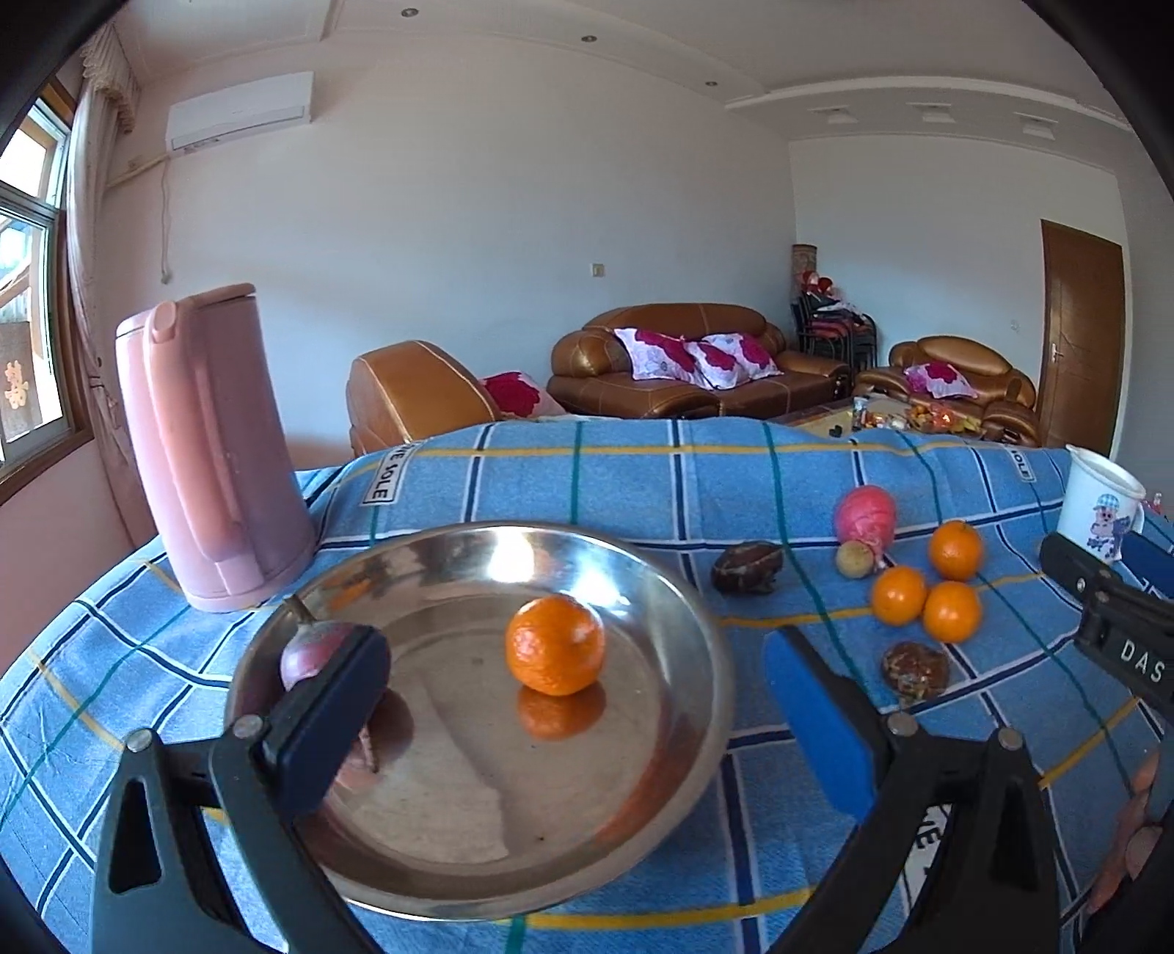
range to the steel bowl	14.5cm.
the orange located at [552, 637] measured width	4.4cm.
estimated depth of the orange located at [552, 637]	18.9cm.
